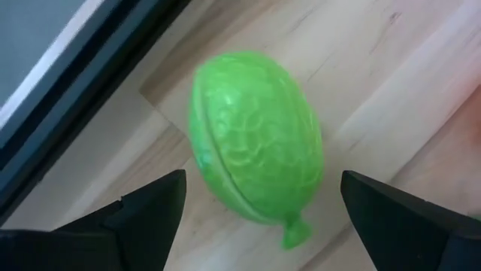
Q1. How wide does the hand have to open to take the light green lumpy fruit? [mm] A rough figure will do. Tell me briefly.
A1. The width across the light green lumpy fruit works out to 51 mm.

